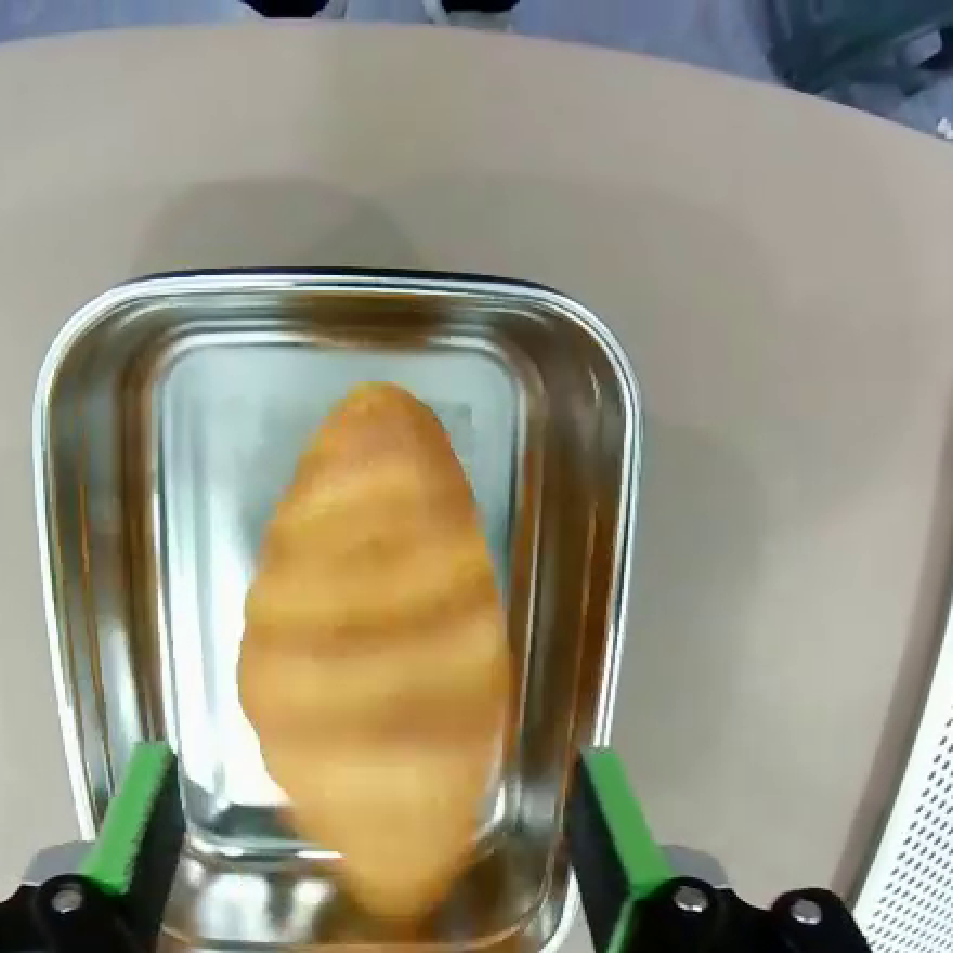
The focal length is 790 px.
* **width (the croissant):** 6.6 centimetres.
* **dist the steel tray seen at (102,653) to the croissant seen at (377,637):** 7.1 centimetres.
* **the croissant depth estimate:** 17.4 centimetres.
